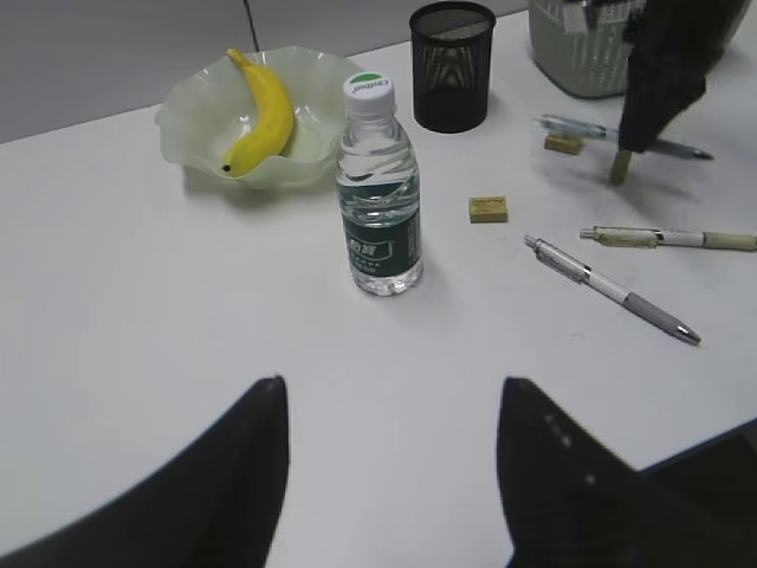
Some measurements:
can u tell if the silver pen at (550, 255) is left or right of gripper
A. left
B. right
B
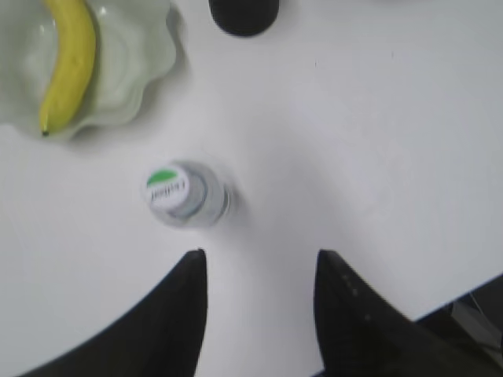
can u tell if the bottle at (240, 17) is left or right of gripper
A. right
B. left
B
